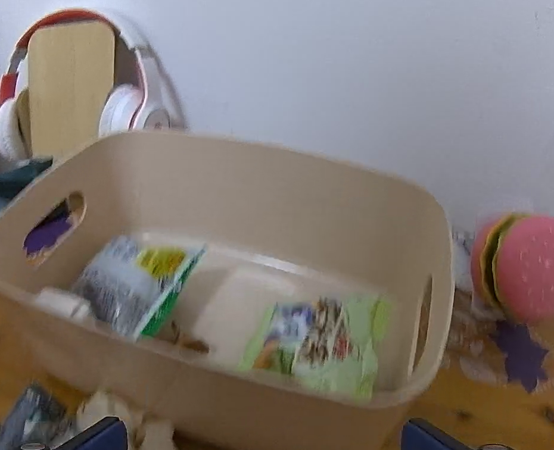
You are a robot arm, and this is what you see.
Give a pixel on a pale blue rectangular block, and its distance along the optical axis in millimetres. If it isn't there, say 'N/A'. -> N/A
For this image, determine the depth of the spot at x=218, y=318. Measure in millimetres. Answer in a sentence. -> The photo places the spot at x=218, y=318 at a depth of 351 millimeters.
